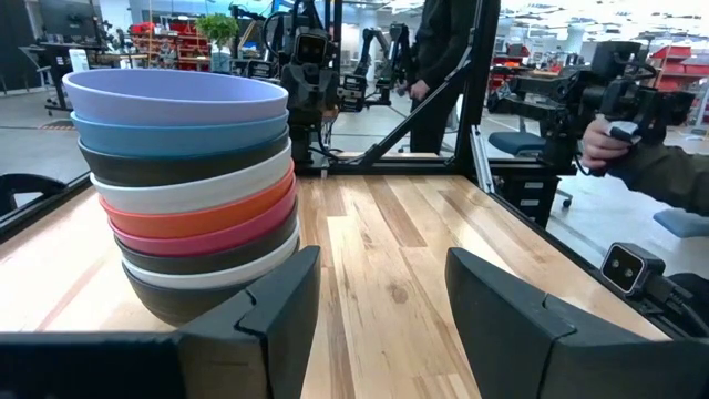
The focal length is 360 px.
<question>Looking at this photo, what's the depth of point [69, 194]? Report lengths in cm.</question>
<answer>Roughly 57.6 centimeters.</answer>
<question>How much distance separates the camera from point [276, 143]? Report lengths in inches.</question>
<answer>Roughly 10.6 inches.</answer>
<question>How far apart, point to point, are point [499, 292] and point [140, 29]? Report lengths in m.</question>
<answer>Roughly 5.544 meters.</answer>
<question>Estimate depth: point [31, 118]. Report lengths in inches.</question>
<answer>Roughly 183.7 inches.</answer>
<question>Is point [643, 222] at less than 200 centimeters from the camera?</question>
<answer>No.</answer>
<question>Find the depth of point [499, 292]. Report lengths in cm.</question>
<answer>Roughly 7.5 centimeters.</answer>
